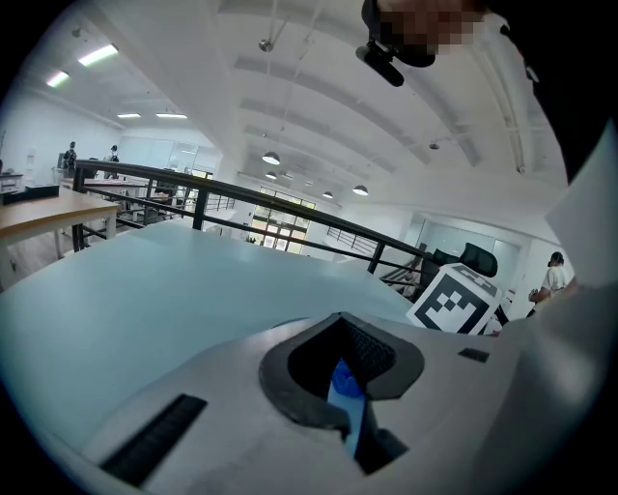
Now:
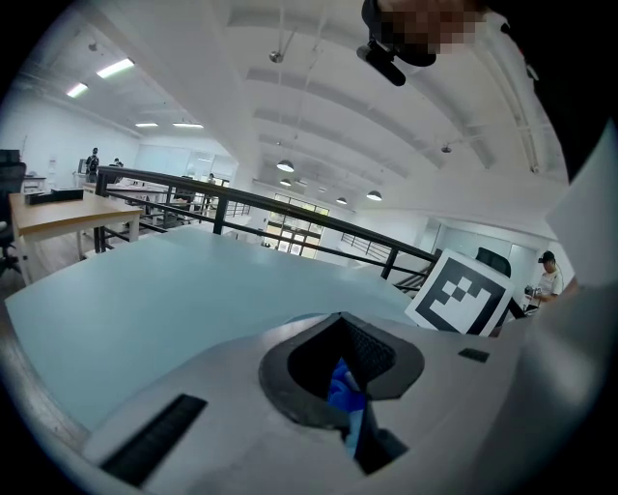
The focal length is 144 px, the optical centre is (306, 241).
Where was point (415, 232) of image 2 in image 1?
[400, 226]
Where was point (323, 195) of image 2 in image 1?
[310, 189]
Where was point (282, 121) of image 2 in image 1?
[269, 112]
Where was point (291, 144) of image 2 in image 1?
[277, 136]
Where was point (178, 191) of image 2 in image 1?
[159, 185]
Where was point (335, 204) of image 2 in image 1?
[321, 198]
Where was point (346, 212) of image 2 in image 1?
[331, 206]
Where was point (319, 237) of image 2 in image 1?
[305, 231]
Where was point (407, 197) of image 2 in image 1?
[393, 192]
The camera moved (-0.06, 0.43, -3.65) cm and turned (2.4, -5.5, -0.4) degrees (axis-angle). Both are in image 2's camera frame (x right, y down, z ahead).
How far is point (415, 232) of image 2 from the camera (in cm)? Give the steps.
Same point in image 1: (400, 226)
Lens distortion: too large to triangulate
Estimated depth ≈ 427.1 cm
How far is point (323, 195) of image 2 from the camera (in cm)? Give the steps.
Same point in image 1: (310, 189)
Lens distortion: small
Corrected for the turn = (310, 189) rotated by (-2.4, 5.5, 0.4) degrees = (324, 195)
Parallax in x = 324 - 323 = 1 px, too small to triangulate
Estimated depth ≈ 711.8 cm
